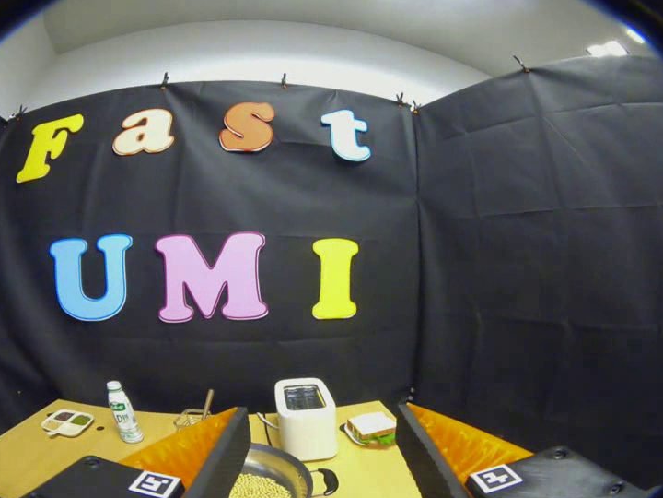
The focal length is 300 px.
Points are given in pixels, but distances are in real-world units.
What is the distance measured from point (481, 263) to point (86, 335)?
4.664 ft

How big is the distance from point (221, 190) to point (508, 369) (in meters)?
1.187

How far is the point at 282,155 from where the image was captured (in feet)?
3.452

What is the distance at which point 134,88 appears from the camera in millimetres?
857

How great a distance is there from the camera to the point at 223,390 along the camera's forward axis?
85.8cm

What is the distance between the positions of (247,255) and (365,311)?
1.586 feet

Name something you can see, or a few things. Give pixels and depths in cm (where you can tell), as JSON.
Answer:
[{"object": "sandwich", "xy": [371, 426], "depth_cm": 58.0}, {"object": "white toaster", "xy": [305, 418], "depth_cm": 50.0}, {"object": "small bottle", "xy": [122, 411], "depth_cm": 48.6}, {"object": "white divided dish", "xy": [66, 421]}, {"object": "stick", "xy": [208, 401], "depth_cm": 61.1}]

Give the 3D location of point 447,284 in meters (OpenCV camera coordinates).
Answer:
(0.446, 0.145, 1.055)

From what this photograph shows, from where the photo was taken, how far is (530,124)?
2.582 feet

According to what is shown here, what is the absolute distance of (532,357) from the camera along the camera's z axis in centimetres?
70.6

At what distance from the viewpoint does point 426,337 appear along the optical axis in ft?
3.580

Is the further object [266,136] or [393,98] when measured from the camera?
[393,98]

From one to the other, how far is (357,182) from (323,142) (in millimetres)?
230

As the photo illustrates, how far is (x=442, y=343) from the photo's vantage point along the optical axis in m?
1.020

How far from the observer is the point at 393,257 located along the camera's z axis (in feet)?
3.741

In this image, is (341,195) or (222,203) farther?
(341,195)

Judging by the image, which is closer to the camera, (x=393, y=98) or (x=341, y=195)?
(x=341, y=195)

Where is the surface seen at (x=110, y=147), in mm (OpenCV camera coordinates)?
(-805, -463, 808)
